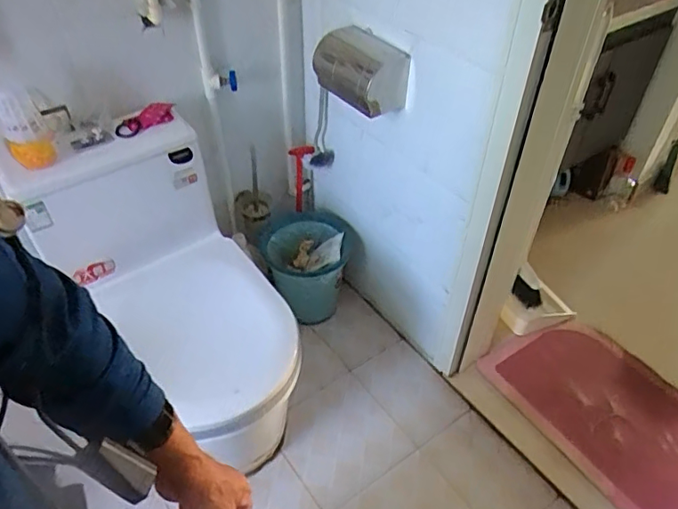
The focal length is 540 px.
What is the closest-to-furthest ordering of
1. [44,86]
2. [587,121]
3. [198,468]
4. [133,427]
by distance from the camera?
[133,427]
[198,468]
[44,86]
[587,121]

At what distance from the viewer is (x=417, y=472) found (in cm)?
140.4

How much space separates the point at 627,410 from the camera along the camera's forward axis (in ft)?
4.881

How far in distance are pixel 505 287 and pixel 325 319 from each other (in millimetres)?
567

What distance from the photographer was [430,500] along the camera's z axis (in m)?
1.355

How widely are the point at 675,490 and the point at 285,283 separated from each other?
1.152 m

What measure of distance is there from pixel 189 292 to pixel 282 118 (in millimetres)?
585

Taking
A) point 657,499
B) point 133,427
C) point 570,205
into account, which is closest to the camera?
point 133,427

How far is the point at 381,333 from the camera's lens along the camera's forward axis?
169.8cm

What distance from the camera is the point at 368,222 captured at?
162.0cm

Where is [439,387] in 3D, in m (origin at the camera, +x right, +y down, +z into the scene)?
(0.293, 0.386, 1.557)

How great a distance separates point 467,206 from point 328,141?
0.484 m

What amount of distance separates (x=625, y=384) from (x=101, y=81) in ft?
5.208

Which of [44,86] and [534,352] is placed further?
[534,352]

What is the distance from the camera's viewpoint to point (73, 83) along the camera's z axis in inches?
46.66

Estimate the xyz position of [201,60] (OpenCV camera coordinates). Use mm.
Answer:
(-344, -487, 1343)

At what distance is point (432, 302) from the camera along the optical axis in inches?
60.31

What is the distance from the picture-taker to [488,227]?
134.6 cm

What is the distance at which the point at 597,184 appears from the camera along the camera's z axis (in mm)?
2105

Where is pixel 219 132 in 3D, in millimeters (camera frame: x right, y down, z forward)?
(-324, -331, 1452)

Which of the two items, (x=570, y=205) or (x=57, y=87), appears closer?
(x=57, y=87)

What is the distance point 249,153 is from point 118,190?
438 millimetres

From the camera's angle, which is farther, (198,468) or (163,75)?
(163,75)
